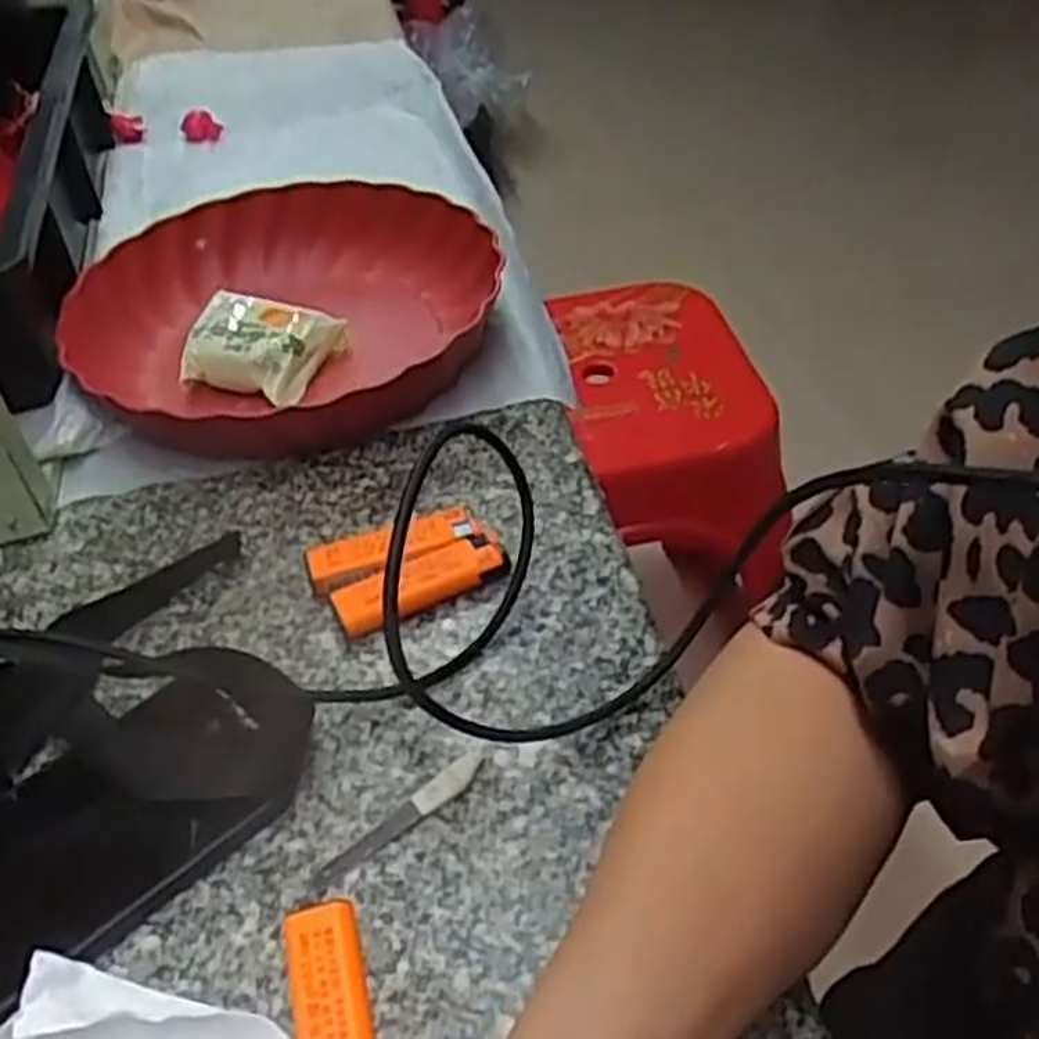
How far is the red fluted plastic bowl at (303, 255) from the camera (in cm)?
61.9
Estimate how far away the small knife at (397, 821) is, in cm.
38.3
